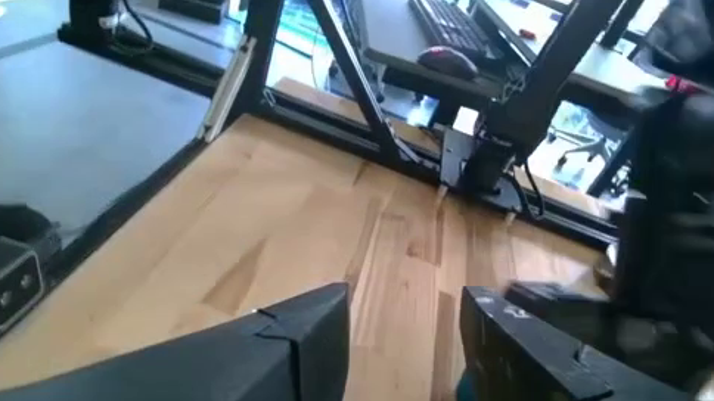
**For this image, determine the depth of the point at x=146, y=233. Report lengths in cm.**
44.7 cm

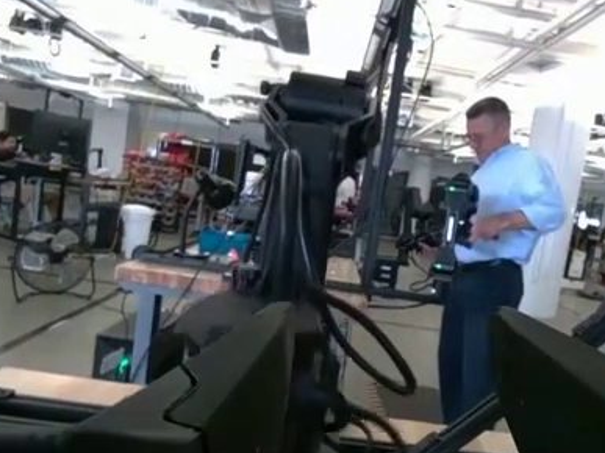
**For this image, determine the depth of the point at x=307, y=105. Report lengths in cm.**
41.5 cm

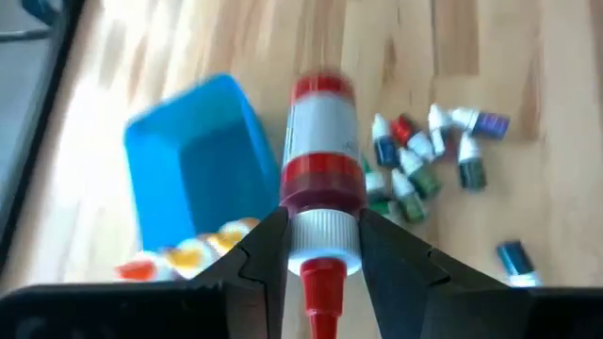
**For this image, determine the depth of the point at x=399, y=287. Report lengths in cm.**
7.3 cm

